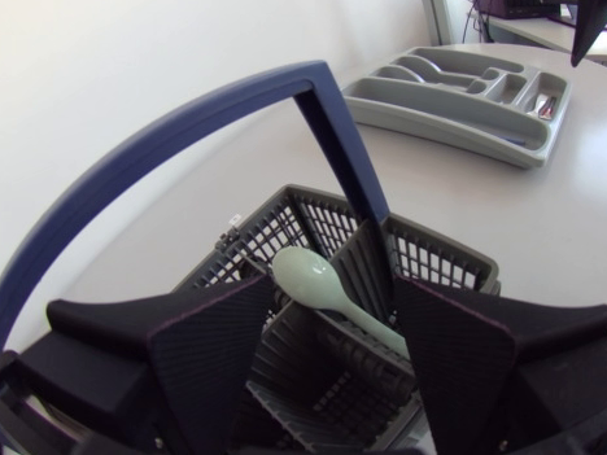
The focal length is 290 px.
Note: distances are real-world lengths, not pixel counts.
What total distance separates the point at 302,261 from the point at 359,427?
0.457 ft

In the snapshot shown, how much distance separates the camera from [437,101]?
0.383 meters

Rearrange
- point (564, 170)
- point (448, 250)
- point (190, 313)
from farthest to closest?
point (564, 170) > point (448, 250) > point (190, 313)

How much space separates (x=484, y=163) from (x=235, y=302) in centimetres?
34.2

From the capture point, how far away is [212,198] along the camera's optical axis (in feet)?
1.590

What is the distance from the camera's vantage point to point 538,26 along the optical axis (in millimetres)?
617

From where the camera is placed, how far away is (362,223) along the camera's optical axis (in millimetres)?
150

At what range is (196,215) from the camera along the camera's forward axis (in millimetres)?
465

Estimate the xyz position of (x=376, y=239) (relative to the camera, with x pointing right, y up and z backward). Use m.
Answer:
(0.040, -0.007, -0.156)

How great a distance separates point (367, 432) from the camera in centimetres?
16.7

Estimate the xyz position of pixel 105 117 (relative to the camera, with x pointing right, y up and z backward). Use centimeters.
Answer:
(-39.9, 20.6, -45.7)

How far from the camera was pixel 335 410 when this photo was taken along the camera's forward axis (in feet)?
0.618

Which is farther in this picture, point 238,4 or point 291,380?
point 238,4

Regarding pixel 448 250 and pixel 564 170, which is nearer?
pixel 448 250

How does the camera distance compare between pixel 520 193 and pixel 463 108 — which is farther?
pixel 463 108

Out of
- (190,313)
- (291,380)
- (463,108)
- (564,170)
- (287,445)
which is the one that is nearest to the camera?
(190,313)

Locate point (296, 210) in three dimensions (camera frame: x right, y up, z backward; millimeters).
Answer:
(-5, 12, -203)

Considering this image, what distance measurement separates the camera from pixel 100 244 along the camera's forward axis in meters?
0.530

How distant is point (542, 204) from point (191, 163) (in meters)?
0.641

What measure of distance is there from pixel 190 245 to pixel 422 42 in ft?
3.803

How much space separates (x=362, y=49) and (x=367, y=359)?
3.051 ft

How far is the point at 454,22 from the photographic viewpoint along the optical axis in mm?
933

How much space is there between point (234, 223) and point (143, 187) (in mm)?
299
